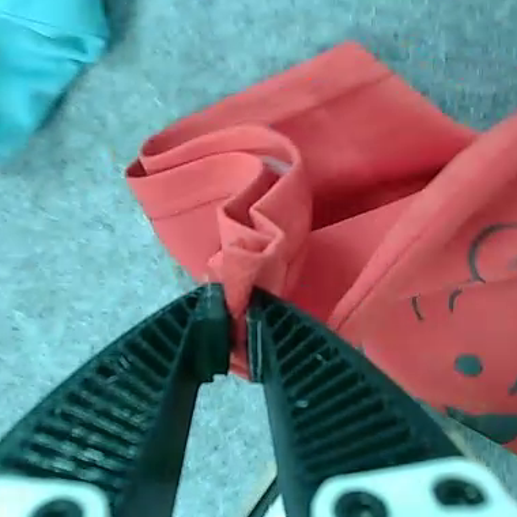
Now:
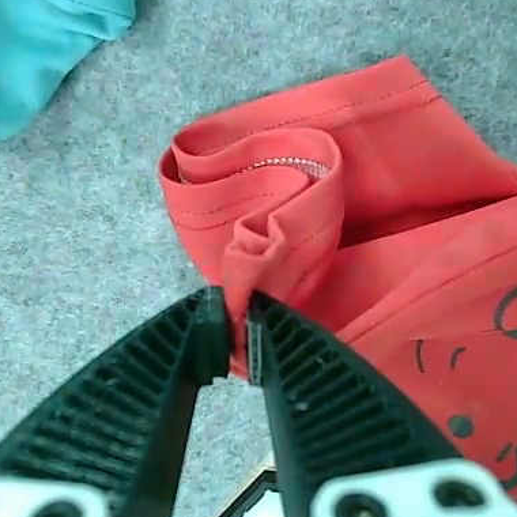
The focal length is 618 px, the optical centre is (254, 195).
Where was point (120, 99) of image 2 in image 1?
[107, 115]
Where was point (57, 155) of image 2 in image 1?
[56, 173]
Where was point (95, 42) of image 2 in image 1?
[79, 66]
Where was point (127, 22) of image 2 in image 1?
[101, 41]
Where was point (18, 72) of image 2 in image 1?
[13, 98]
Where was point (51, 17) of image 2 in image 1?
[37, 45]
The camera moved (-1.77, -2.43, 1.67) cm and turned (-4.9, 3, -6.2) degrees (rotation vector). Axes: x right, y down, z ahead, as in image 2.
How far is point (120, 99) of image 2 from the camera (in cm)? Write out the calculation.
In image 1: (107, 115)
Lens distortion: small
Without the rotation = (107, 115) rotated by (4.9, -3, 6.2) degrees = (82, 41)
Shift in y = 41 - 99 = -58 px
Pixels from centre = 41 - 195 = -154 px
Depth = (focal length · move down - pixels from centre · move ahead) / shift = (618 · (-2.43) - (-154) · 1.67) / (-58) = (-1501.74 - (-257.18)) / (-58) = -1244.56 / (-58) = 21.5 cm
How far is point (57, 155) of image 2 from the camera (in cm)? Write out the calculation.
In image 1: (56, 173)
Lens distortion: small
Without the rotation = (56, 173) rotated by (4.9, -3, 6.2) degrees = (24, 95)
Shift in y = 95 - 155 = -60 px
Pixels from centre = 95 - 195 = -100 px
Depth = (focal length · move down - pixels from centre · move ahead) / shift = (618 · (-2.43) - (-100) · 1.67) / (-60) = (-1501.74 - (-167)) / (-60) = -1334.74 / (-60) = 22.2 cm
